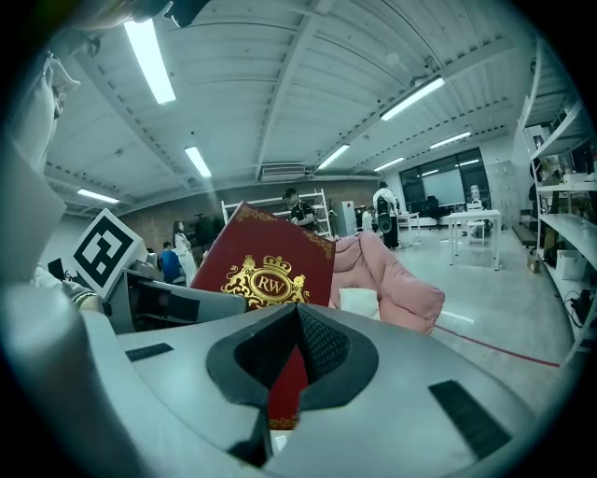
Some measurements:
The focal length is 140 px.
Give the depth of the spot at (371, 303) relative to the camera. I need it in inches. 28.3
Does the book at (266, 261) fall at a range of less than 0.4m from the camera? yes
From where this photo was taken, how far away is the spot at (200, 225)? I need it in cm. 332.6
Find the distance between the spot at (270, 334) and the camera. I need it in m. 0.076
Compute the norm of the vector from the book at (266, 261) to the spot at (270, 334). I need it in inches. 4.4
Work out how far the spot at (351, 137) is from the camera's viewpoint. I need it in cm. 271.2
